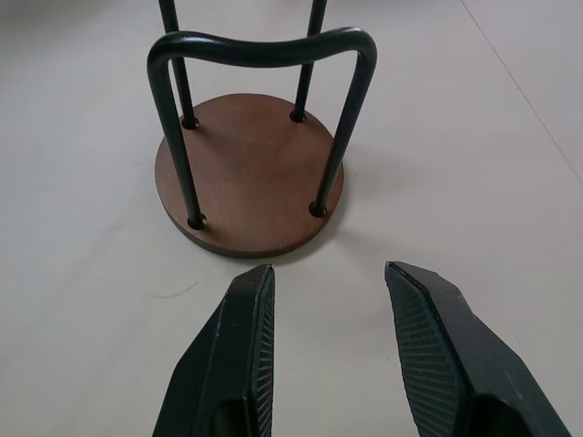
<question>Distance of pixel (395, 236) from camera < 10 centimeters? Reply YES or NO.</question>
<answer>NO</answer>
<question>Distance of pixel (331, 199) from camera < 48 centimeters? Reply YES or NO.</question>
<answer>YES</answer>
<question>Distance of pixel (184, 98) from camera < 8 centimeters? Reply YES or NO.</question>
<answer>NO</answer>
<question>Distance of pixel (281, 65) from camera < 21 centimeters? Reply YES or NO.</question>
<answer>YES</answer>
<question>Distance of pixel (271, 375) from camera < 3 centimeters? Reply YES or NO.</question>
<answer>NO</answer>
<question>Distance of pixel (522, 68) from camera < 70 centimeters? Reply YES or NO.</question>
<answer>YES</answer>
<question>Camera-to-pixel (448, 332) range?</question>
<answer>The depth is 7 centimeters.</answer>
